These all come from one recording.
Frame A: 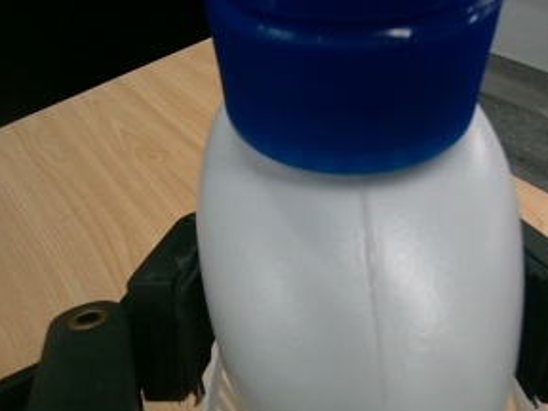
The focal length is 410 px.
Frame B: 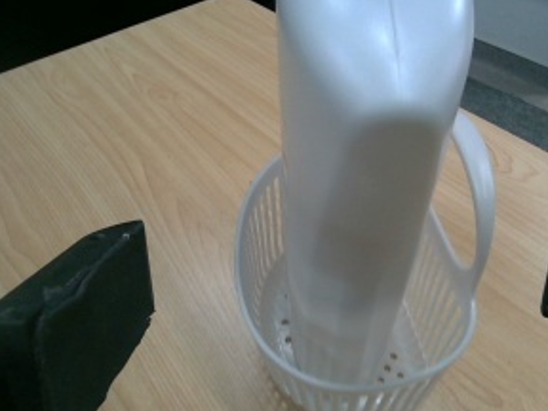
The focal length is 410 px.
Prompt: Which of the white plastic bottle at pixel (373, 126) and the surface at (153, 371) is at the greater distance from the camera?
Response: The surface at (153, 371)

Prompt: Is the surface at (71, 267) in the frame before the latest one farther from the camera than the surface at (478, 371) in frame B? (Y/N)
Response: Y

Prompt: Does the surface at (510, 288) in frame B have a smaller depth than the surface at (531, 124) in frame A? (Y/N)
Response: Y

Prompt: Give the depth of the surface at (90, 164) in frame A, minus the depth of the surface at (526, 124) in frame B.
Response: -854 millimetres

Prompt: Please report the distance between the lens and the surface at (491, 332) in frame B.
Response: Approx. 243 millimetres

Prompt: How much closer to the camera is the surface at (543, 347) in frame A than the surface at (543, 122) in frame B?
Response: 1192 millimetres

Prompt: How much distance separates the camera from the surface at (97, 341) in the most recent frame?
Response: Approx. 72 millimetres

